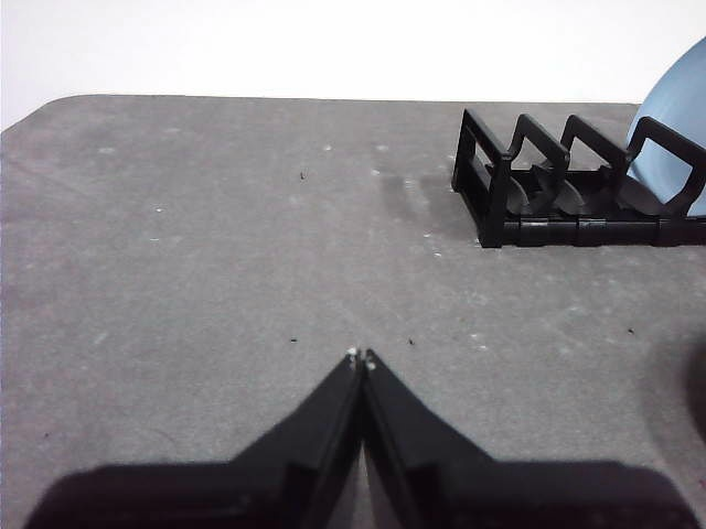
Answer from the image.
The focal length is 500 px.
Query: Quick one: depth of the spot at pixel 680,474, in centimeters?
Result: about 24.1 cm
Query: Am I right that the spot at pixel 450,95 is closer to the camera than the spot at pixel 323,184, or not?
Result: no
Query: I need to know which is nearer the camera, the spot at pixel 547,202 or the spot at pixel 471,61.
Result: the spot at pixel 547,202
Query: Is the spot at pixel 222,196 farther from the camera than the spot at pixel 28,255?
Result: yes
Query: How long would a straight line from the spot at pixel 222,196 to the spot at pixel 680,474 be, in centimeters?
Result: about 40.0 cm
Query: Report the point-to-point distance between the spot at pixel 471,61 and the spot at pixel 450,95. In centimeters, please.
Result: about 5.5 cm
